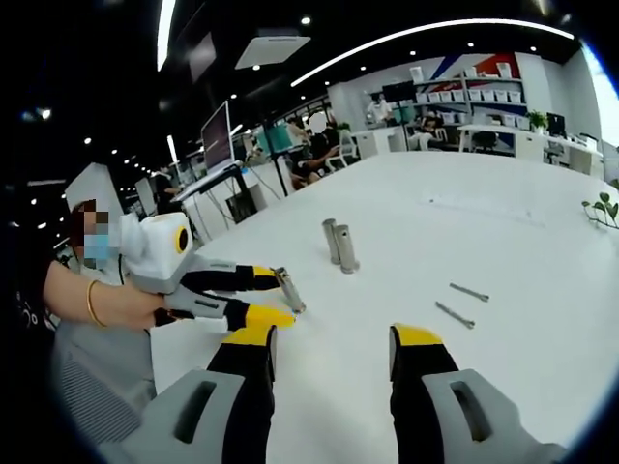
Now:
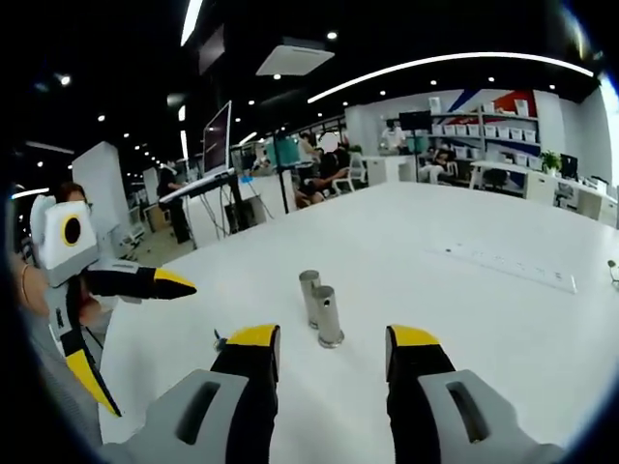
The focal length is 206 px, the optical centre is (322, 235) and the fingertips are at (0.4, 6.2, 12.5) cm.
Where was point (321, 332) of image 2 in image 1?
[342, 262]
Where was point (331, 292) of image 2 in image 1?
[346, 227]
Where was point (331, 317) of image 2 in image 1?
[348, 248]
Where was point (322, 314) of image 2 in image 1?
[341, 245]
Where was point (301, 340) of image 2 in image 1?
[324, 275]
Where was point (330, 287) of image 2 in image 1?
[345, 225]
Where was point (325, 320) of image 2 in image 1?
[344, 250]
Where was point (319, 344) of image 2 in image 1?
[340, 271]
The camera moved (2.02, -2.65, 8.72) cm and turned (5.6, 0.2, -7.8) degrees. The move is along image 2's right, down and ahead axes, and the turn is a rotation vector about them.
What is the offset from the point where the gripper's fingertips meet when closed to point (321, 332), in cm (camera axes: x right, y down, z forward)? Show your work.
In image 1: (342, 262)
Lens distortion: too large to triangulate
Depth by eye ≈ 17.5 cm
Right of the camera ≈ -0.1 cm
Down from the camera ≈ 8.9 cm
Offset = (right, down, depth) − fingertips = (-0.1, 8.9, 17.5) − (0.4, 6.2, 12.5) = (-0.5, 2.7, 5.0) cm
Would the fingertips close on that exact spot? no
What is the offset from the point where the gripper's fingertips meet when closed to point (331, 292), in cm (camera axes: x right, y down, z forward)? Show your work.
In image 1: (346, 227)
Lens distortion: small
Without the rotation = (346, 227) rotated by (-5.6, -0.2, 7.8) degrees = (345, 250)
Shift in y = 250 − 292 = -42 px
Pixels from centre = 250 − 235 = 15 px
Depth = (focal length × move down − pixels from centre × move ahead) / shift = (206 × (-2.65) − 15 × 8.72) / (-42) = (-545.9 − 130.8) / (-42) = -676.7 / (-42) = 16.1 cm
Right of the camera = (x − centre x) × depth / focal length = (331 − 322) × 16.1 / 206 = 0.7 cm
Down from the camera = (y − centre y) × depth / focal length = (292 − 235) × 16.1 / 206 = 4.5 cm
Offset = (right, down, depth) − fingertips = (0.7, 4.5, 16.1) − (0.4, 6.2, 12.5) = (0.3, -1.7, 3.6) cm
Would the fingertips close on that exact spot? no
